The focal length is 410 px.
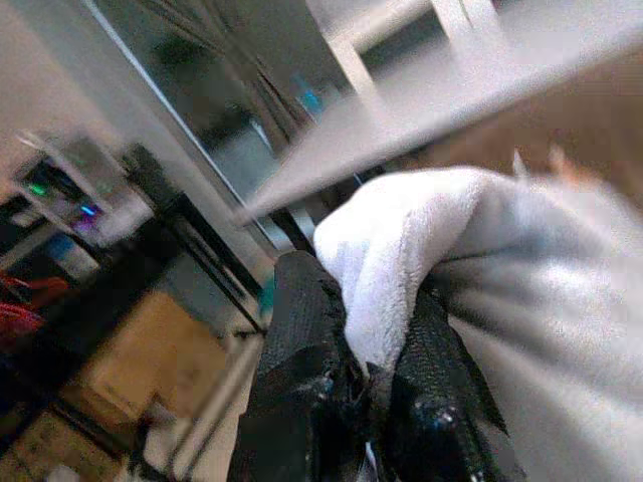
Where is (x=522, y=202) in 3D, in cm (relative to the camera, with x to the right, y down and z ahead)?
(4.1, -0.7, 8.3)

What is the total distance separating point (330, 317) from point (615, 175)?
0.393 metres

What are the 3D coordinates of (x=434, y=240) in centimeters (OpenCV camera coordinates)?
(1.9, 0.1, 7.1)

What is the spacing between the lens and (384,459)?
6.3cm

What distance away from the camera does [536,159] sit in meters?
0.391

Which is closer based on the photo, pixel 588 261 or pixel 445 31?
pixel 588 261

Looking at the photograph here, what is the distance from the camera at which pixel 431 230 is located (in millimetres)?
68

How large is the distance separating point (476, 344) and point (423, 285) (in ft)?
0.069

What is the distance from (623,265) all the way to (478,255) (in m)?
0.032

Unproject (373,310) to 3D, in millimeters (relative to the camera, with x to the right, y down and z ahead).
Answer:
(8, 12, 64)

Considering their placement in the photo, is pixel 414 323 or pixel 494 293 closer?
pixel 414 323

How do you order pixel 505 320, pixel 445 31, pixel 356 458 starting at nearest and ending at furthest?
pixel 356 458 → pixel 505 320 → pixel 445 31

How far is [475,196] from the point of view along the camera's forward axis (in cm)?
7.4

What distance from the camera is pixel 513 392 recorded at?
78 mm

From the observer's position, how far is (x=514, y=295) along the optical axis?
0.088 meters

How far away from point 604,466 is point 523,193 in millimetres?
52

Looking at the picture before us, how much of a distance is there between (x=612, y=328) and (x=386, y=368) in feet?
0.176

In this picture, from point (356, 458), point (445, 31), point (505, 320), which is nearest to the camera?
point (356, 458)

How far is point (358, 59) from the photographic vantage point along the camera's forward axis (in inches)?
43.86

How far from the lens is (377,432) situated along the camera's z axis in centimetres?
6.3

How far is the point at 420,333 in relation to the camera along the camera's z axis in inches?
2.39

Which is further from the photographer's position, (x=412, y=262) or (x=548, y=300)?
(x=548, y=300)

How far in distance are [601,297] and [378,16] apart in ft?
3.655
